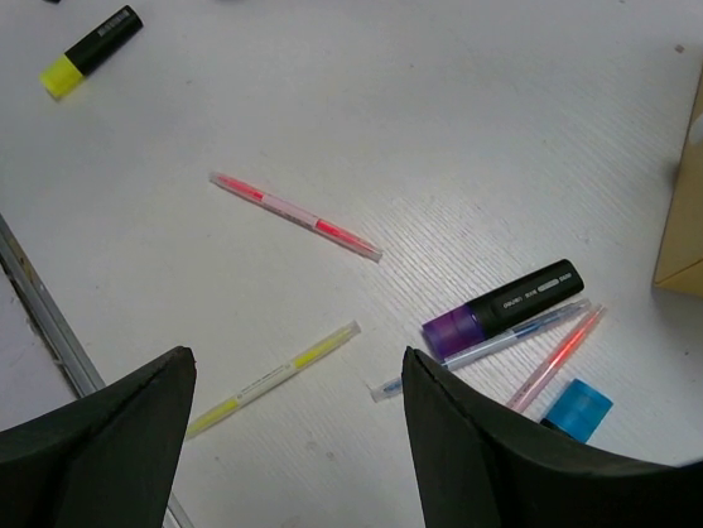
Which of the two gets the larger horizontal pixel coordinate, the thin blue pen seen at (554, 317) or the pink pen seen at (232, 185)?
The thin blue pen
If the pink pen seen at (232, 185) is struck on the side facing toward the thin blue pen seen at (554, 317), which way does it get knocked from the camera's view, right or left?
Left
